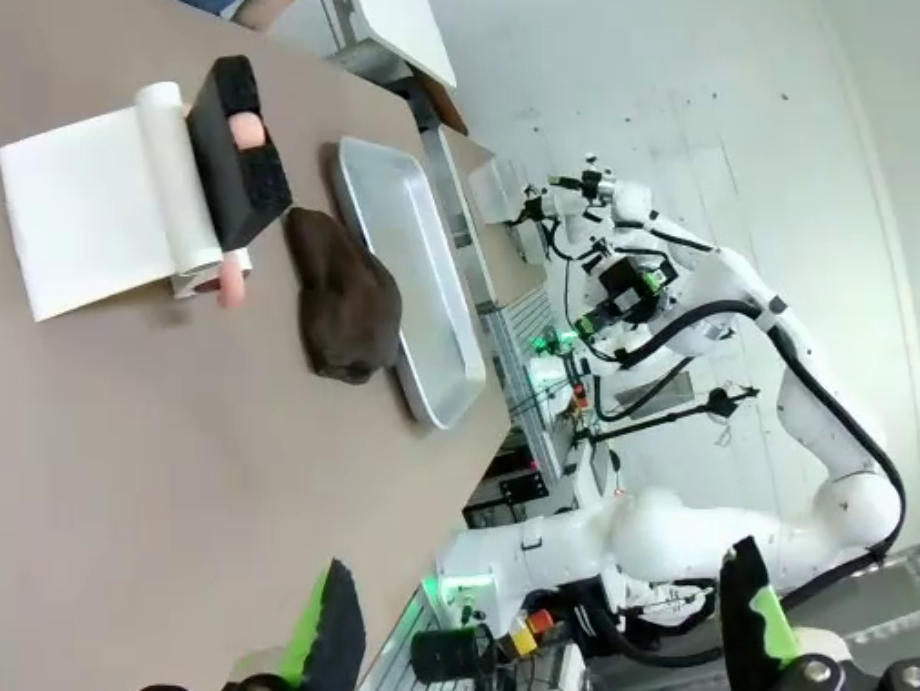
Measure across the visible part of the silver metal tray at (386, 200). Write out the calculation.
Real span ~ 36.6 cm
Opposite edges: (366, 142), (461, 417)
Apparent span = sqrt((461 - 366)**2 + (417 - 142)**2) = 291 px
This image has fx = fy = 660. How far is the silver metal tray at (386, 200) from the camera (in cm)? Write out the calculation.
Distance = focal length * real span / apparent span = 660 * 36.6 / 291 = 83.0 cm
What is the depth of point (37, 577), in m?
0.253
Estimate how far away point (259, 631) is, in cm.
40.0
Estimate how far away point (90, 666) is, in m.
0.263
